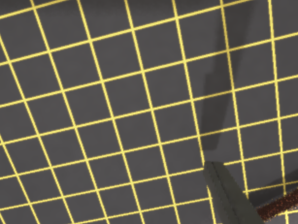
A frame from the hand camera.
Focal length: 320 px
The distance between the lens and the bolt at pixel [296, 197] is 11 cm.
The spot at pixel [204, 149] is at a depth of 11 cm.
The spot at pixel [277, 139] appears at a camera distance of 11 cm.
The range from the camera to the spot at pixel [149, 73] is 10 cm.
